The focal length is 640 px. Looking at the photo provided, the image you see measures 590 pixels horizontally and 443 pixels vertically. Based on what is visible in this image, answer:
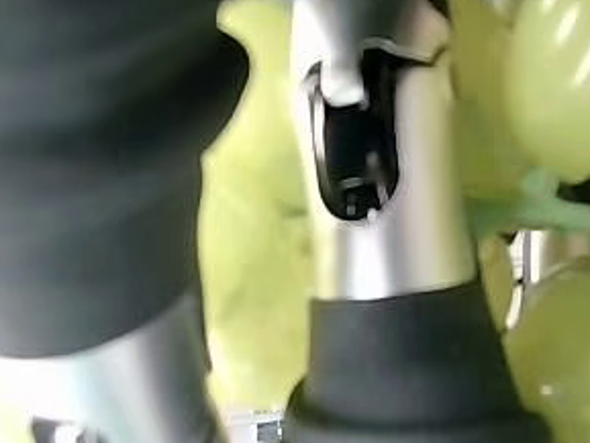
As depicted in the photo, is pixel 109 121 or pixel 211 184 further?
pixel 211 184

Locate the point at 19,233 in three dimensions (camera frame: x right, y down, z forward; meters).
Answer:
(-0.026, 0.001, 0.063)

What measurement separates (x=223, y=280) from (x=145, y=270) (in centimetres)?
4.7

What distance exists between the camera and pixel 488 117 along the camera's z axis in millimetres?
91

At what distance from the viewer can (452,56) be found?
88 mm

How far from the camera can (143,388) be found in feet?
0.257

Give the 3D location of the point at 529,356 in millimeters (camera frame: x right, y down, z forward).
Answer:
(35, 20, 93)

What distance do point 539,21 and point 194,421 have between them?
6.5 centimetres

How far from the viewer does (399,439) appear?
8.5 cm

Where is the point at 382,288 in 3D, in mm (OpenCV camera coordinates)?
(12, 9, 87)

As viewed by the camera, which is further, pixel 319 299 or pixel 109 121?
pixel 319 299

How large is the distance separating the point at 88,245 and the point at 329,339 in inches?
1.53

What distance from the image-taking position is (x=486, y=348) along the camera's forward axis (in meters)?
0.087

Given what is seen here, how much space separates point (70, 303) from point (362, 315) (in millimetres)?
38

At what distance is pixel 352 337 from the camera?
0.291 ft

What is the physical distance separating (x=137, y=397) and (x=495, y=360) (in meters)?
0.048

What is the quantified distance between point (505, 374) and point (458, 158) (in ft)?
0.101

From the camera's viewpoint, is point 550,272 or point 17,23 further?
point 550,272

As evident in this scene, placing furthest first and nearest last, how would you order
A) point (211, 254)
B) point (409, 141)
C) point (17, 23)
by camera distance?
point (211, 254)
point (409, 141)
point (17, 23)

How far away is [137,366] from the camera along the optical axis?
7.7cm

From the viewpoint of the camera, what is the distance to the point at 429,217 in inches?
3.37

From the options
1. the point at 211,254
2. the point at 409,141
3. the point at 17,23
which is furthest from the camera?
the point at 211,254

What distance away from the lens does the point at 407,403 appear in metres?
0.085
